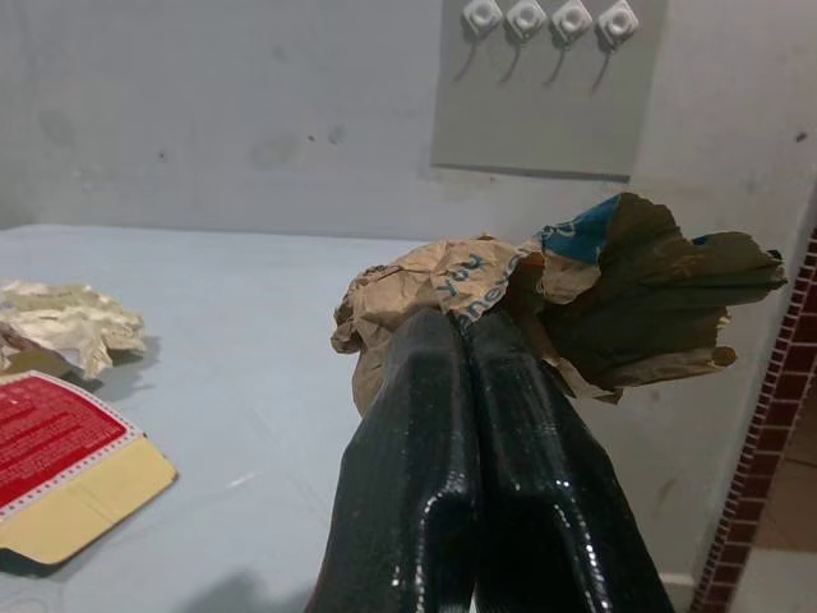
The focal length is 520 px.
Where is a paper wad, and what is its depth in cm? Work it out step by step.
Pixel: (619, 300)
Endpoints: (538, 232), (581, 397)
Apparent span = √((581 - 538)² + (397 - 232)²) = 171 px
Actual span ≈ 3.8 cm
Depth = focal length × actual span / apparent span = 520 × 3.8 / 171 = 11.6 cm
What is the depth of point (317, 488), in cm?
27.7
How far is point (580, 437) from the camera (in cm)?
6.5
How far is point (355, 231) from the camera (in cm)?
88.5
